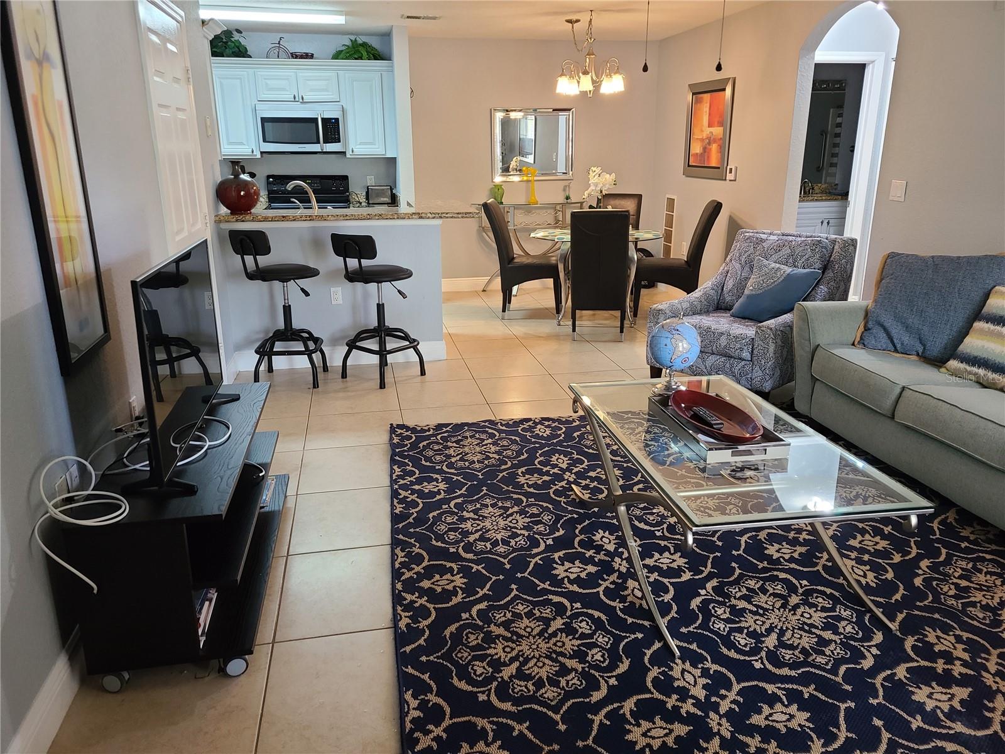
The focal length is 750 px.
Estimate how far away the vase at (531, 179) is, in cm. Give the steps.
Edges: (529, 166), (531, 204)
Physical size ~ 38.0 cm
Apparent size = sqrt((531 - 529)**2 + (204 - 166)**2) = 38 px
Depth = focal length * physical size / apparent size = 750 * 38.0 / 38 = 750.0 cm
